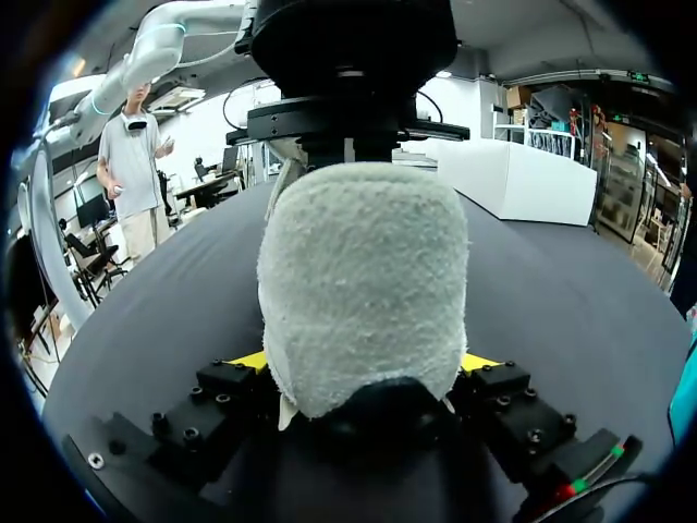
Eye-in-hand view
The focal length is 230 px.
ok so pixel (200, 309) and pixel (481, 93), which one is further away from the camera in this shot
Answer:
pixel (481, 93)
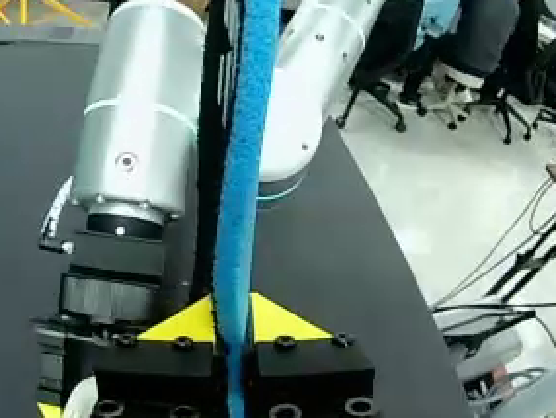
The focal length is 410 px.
ok so pixel (55, 167) and pixel (539, 202), which one is further away from the camera in this shot
Answer:
pixel (539, 202)
